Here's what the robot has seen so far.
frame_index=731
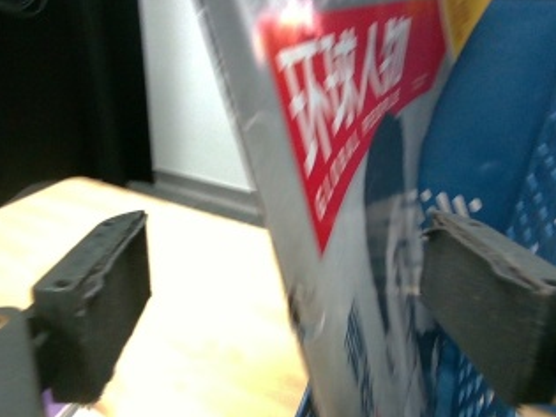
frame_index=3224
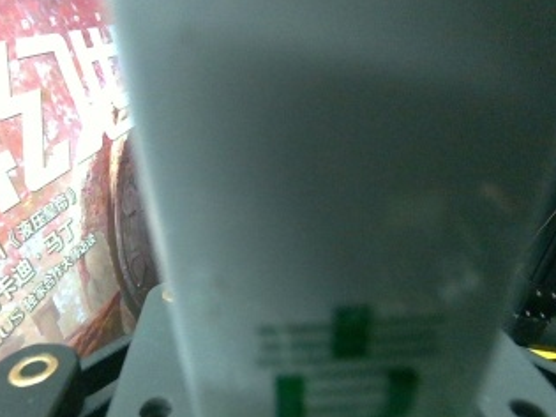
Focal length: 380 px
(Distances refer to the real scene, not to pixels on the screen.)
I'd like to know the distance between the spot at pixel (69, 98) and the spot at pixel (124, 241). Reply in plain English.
The direct distance between the spot at pixel (69, 98) and the spot at pixel (124, 241) works out to 5.7 centimeters.
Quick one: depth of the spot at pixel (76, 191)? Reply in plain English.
The depth at the spot at pixel (76, 191) is 12.4 centimeters.
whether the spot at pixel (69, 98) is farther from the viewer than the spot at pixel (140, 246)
no
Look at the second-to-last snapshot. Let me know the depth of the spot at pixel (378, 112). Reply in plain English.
The spot at pixel (378, 112) sits 14.9 centimeters from the camera.
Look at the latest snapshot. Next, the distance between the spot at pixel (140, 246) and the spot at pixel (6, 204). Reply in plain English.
The real-world distance between the spot at pixel (140, 246) and the spot at pixel (6, 204) is approximately 6.6 centimeters.
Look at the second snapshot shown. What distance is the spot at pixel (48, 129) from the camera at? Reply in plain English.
The spot at pixel (48, 129) lies at roughly 11.3 centimeters from the camera.
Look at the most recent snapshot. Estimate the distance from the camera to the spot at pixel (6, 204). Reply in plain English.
Looking through the camera, the spot at pixel (6, 204) is about 9.7 centimeters away.
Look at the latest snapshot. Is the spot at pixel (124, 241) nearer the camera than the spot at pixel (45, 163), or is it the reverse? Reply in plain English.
Comparing how far the spot at pixel (124, 241) and the spot at pixel (45, 163) are from the camera, the nearer is the spot at pixel (45, 163).
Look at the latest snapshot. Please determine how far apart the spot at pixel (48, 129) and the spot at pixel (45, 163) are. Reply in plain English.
Going straight from the spot at pixel (48, 129) to the spot at pixel (45, 163) covers 1.1 centimeters.
